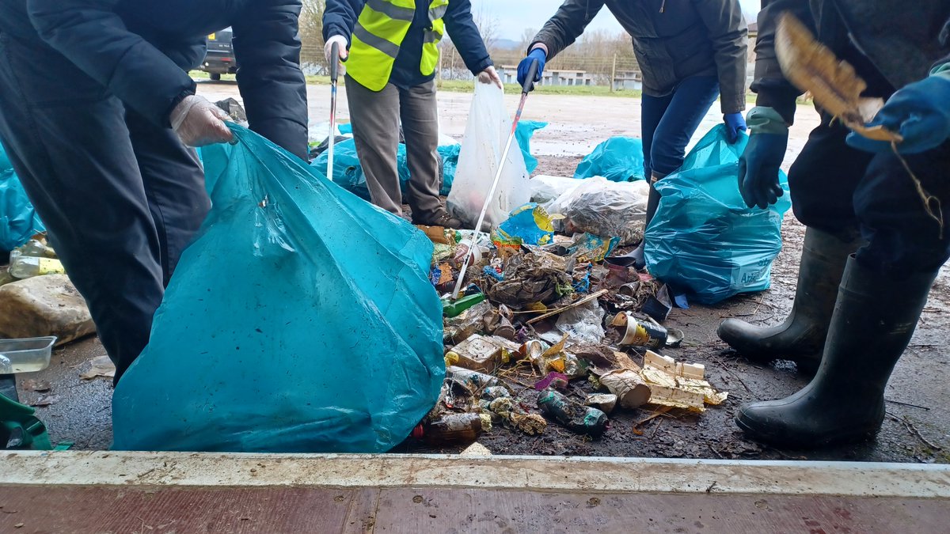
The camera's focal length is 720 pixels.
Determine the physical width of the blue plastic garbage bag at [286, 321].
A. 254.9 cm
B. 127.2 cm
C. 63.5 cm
C
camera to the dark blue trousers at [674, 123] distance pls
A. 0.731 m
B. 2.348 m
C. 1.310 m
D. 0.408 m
B
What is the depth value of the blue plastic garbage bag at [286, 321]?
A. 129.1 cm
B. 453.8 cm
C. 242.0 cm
A
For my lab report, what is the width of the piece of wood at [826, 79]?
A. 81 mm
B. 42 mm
A
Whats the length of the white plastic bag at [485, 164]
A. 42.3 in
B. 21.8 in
B
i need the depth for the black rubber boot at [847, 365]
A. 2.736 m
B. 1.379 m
B
